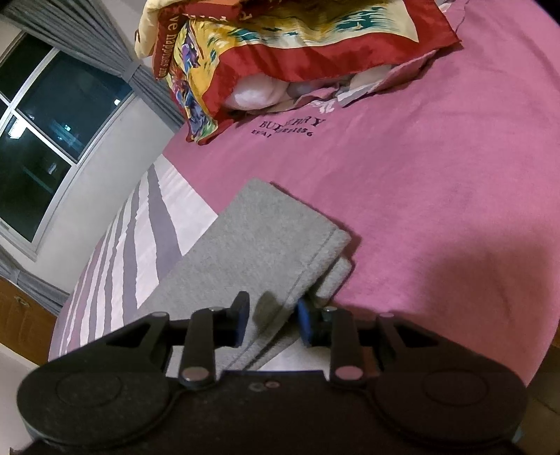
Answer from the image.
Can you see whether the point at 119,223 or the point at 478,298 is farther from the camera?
point at 119,223
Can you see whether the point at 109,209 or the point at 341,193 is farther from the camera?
point at 109,209
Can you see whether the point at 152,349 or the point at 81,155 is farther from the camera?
point at 81,155
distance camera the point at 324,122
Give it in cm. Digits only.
27.2
